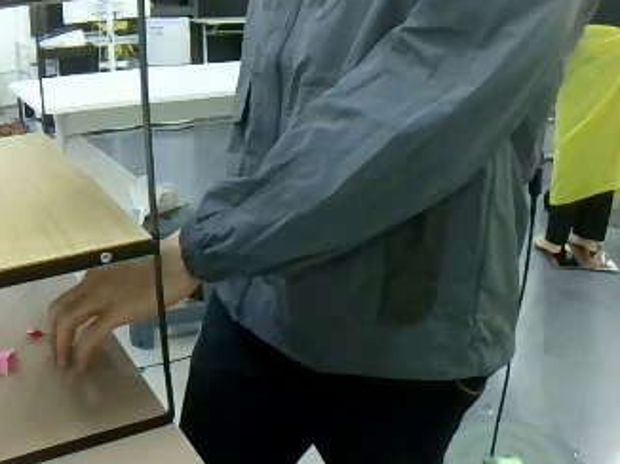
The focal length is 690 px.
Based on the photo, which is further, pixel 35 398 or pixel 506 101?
pixel 35 398

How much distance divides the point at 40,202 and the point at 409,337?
1.135 ft

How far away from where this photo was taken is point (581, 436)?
185.6 centimetres

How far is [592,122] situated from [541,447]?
1.71 meters

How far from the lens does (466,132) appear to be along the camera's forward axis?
455mm

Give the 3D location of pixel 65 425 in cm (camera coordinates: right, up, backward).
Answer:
(-20.0, -15.7, -52.2)

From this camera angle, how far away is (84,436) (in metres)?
0.50

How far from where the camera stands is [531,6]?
43.7 cm

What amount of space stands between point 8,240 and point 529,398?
1895 mm

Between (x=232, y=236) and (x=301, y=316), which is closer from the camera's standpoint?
(x=232, y=236)

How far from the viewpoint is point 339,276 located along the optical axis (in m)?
0.62

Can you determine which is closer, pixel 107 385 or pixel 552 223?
pixel 107 385

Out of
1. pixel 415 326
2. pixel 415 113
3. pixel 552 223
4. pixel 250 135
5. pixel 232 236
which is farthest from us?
pixel 552 223

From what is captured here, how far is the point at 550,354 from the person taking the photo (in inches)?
90.30

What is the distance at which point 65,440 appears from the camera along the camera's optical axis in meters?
0.51

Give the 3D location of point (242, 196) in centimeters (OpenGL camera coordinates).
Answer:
(-5.0, 2.6, -50.4)

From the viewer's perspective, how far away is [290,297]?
0.65 meters

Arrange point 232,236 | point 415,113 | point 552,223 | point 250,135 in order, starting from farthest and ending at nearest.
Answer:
point 552,223, point 250,135, point 232,236, point 415,113

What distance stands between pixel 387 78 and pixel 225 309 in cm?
42.0

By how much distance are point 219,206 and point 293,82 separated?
147 millimetres

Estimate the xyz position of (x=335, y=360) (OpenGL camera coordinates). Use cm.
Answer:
(2.5, -12.3, -64.8)

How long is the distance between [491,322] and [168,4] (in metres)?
7.83

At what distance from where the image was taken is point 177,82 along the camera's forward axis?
223.3 centimetres
